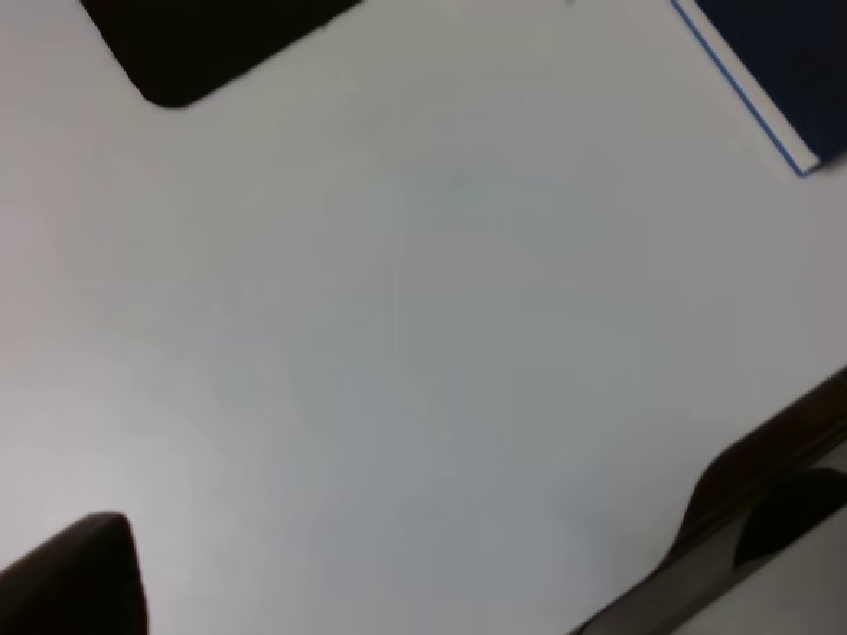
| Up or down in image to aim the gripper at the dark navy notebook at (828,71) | up |
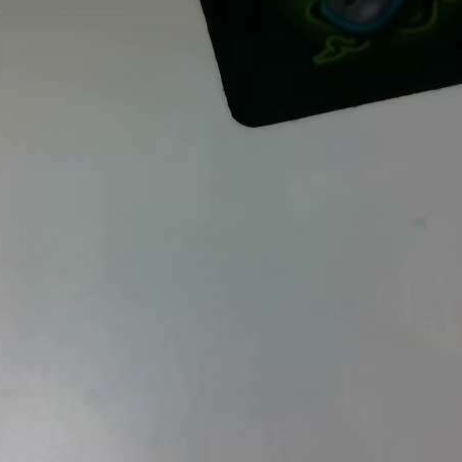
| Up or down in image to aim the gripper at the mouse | up |
